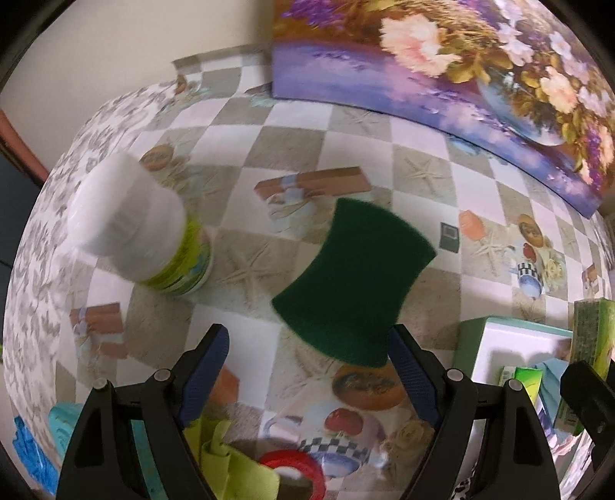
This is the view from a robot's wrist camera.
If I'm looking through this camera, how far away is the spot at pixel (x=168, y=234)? ~0.105 m
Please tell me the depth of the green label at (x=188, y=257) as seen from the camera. ~0.125 m
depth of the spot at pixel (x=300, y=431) ~0.131 m
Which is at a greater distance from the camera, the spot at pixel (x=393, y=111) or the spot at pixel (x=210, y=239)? The spot at pixel (x=393, y=111)
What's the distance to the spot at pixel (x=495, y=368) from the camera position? ~0.133 m
